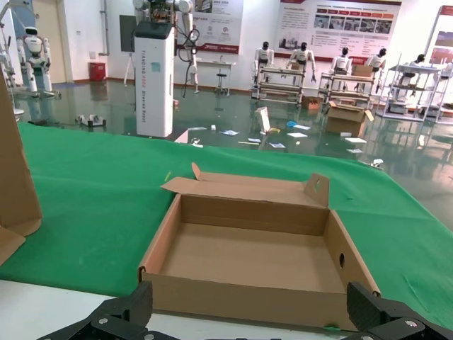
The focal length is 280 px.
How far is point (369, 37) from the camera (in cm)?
775.3
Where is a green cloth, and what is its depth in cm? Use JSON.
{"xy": [98, 180], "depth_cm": 57.3}
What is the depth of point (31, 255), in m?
0.359
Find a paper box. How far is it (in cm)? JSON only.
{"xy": [245, 248], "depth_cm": 40.9}
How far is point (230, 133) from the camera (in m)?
3.960
